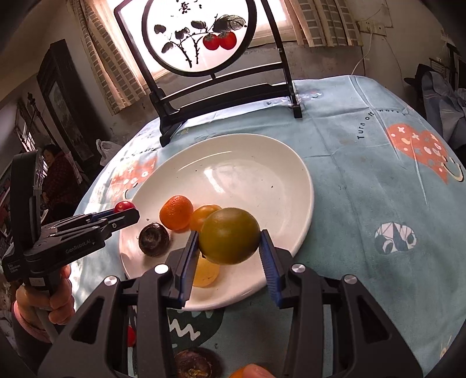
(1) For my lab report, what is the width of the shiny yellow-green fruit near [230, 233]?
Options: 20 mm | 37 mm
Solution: 37 mm
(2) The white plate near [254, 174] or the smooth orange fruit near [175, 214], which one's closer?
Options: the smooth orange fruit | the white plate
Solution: the smooth orange fruit
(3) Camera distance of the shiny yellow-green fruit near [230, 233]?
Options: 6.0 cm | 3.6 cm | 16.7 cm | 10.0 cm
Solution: 10.0 cm
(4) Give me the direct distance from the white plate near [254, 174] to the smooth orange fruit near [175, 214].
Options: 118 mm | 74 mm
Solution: 118 mm
